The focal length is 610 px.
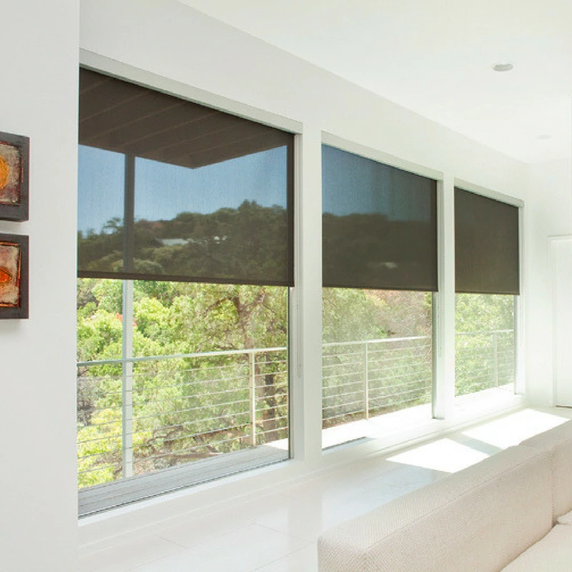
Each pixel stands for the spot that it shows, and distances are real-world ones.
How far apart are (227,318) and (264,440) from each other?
1.71 metres

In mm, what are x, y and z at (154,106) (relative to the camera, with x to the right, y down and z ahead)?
(-735, -1002, 3426)

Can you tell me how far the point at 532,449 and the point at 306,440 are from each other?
2.30m

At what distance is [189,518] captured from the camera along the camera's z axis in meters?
3.44

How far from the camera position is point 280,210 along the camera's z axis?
4164mm

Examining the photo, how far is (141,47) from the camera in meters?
3.29

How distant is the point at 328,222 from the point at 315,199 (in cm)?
27

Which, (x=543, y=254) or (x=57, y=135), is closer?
(x=57, y=135)

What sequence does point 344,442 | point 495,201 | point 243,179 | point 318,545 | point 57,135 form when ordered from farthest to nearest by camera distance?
1. point 495,201
2. point 344,442
3. point 243,179
4. point 57,135
5. point 318,545

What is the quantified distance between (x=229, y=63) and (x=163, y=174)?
33.8 inches

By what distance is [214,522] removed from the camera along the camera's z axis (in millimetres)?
3422

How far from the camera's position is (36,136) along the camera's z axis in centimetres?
239

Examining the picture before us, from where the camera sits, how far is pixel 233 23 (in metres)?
3.71

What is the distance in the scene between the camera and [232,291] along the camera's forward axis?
7.38 metres

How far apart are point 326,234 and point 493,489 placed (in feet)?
9.70

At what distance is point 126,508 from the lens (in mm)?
3213

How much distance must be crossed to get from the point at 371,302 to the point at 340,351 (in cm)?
59

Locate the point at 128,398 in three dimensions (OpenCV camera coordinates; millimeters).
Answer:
(-1332, 951, 5191)

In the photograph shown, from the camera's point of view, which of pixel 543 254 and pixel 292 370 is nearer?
pixel 292 370

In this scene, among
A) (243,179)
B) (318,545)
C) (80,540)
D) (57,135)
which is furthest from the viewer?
(243,179)

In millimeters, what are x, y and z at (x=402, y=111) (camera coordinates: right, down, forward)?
(999, -1488, 5254)

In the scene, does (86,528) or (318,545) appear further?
(86,528)

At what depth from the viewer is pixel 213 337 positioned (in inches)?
295
